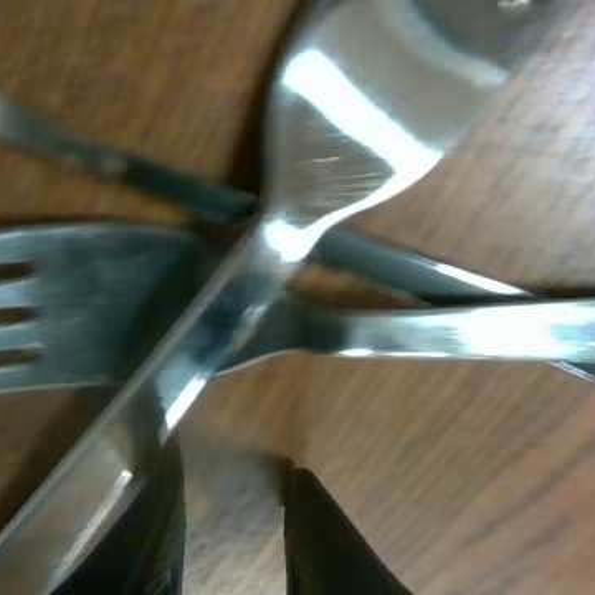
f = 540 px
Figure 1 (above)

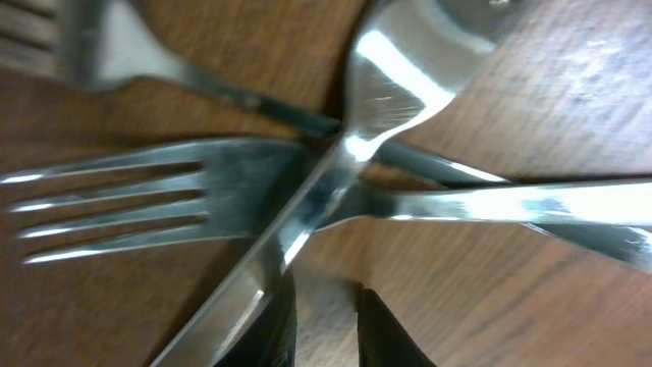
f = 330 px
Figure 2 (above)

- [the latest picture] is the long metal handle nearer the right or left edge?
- left
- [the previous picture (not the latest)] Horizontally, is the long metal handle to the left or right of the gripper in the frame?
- left
